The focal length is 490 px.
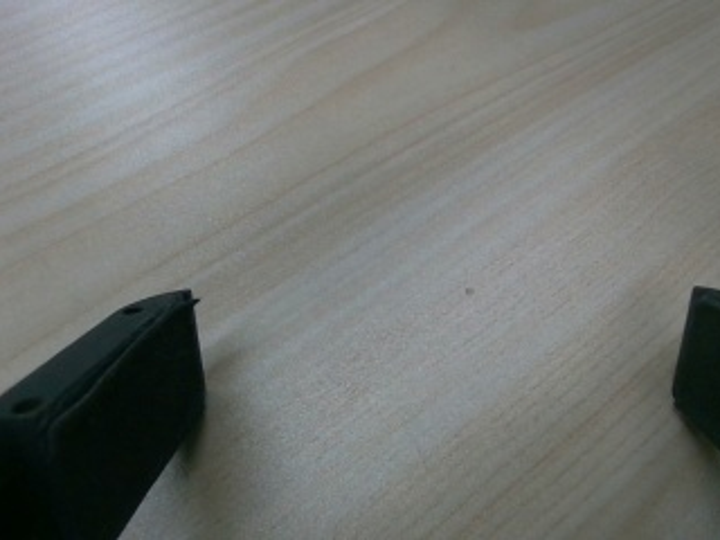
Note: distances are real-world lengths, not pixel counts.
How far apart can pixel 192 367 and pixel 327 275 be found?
0.124 feet

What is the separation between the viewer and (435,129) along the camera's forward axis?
0.422 ft

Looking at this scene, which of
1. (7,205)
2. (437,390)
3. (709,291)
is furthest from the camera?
(7,205)

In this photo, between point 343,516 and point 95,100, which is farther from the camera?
point 95,100

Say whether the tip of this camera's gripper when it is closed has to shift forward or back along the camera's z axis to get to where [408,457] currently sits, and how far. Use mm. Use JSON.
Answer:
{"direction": "back", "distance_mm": 20}

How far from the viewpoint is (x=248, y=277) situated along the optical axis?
4.41 inches

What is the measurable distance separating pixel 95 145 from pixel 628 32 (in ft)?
0.51

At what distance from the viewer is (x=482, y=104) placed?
0.433 ft

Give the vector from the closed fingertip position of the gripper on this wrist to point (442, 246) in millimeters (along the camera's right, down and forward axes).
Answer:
(1, -13, 0)

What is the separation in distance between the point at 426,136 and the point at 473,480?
8.4cm

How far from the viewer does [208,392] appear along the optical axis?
0.10 metres

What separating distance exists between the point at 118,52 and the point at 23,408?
0.13 meters

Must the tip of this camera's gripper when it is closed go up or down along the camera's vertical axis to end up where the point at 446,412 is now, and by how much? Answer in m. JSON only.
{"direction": "down", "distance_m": 0.021}

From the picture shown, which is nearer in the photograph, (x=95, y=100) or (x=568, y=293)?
(x=568, y=293)

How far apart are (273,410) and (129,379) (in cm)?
3.8

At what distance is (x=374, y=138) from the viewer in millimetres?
129

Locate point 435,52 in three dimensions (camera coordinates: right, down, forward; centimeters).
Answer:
(2.2, -6.4, 14.2)

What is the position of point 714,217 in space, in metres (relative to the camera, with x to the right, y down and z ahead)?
(0.086, -0.013, 0.111)

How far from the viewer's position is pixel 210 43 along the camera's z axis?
0.15 m

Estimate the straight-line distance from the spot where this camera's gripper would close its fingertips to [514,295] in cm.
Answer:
1.7

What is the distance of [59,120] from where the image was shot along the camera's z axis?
0.450 ft

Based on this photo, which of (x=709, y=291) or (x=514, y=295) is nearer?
(x=709, y=291)

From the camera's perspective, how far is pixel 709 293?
3.01 inches

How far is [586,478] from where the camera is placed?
0.09m

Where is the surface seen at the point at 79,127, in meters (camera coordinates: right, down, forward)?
(-0.074, -0.038, 0.136)

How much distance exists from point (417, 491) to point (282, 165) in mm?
83

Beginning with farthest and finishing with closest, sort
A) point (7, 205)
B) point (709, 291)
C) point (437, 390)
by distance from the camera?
point (7, 205) → point (437, 390) → point (709, 291)
